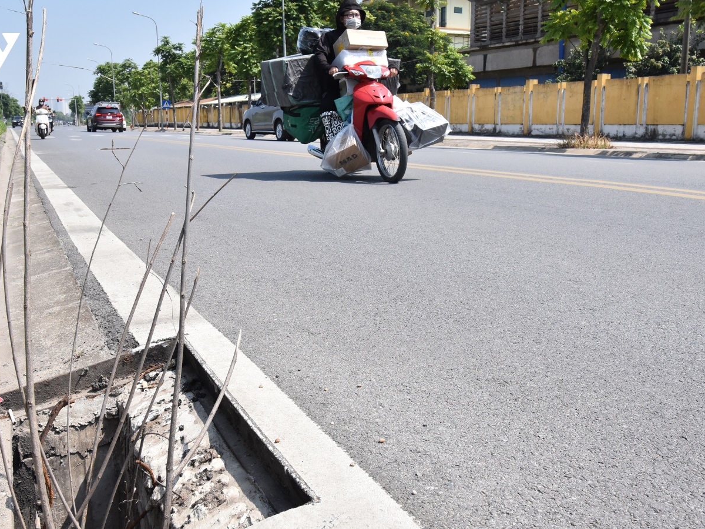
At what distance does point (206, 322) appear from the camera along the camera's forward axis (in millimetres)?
3477

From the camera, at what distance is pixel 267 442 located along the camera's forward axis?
2242 millimetres

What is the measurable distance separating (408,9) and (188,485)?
50.5 metres

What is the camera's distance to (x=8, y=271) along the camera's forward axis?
17.6ft

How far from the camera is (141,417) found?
2754 mm

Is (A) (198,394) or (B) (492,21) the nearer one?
(A) (198,394)

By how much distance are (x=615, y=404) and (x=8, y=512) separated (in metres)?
2.07

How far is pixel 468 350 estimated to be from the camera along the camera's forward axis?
3134 millimetres

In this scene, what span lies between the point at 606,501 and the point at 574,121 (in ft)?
86.2

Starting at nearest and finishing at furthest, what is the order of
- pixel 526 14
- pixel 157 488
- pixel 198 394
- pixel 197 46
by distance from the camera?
pixel 197 46 < pixel 157 488 < pixel 198 394 < pixel 526 14

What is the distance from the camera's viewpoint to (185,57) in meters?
57.1

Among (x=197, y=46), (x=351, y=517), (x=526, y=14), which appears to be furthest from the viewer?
(x=526, y=14)

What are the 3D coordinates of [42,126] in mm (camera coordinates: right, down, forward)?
(-13762, -6131, 31338)

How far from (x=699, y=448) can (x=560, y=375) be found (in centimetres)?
67

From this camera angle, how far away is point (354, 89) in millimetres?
9088

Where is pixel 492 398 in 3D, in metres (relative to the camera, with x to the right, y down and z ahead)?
(0.51, 0.49, 2.63)

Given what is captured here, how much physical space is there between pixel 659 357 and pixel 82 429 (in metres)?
2.39

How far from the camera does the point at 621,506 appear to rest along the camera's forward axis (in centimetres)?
192

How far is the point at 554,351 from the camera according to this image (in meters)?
3.08

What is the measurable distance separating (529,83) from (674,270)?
82.8 feet

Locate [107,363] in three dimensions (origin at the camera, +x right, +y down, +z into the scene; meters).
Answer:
(-1.08, 0.44, 3.13)

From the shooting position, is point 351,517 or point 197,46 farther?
point 351,517

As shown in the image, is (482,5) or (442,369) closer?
(442,369)
